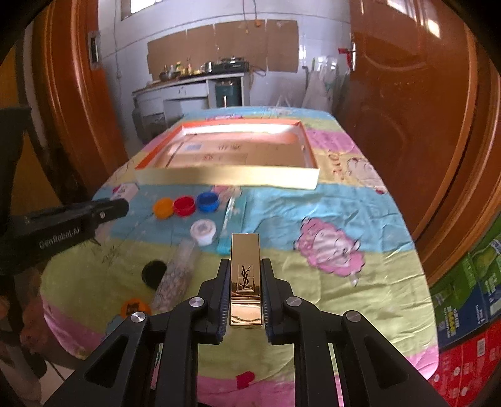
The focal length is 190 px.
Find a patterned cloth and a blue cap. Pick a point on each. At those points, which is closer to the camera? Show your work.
Patterned cloth: pixel (341, 235), depth ≈ 20.7 cm
Blue cap: pixel (207, 201), depth ≈ 25.1 cm
Depths: 20.7 < 25.1
Answer: patterned cloth
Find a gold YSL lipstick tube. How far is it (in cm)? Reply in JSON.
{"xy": [246, 276], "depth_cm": 10.9}
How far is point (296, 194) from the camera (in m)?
0.26
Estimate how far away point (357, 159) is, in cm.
33.8
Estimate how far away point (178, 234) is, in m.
0.22
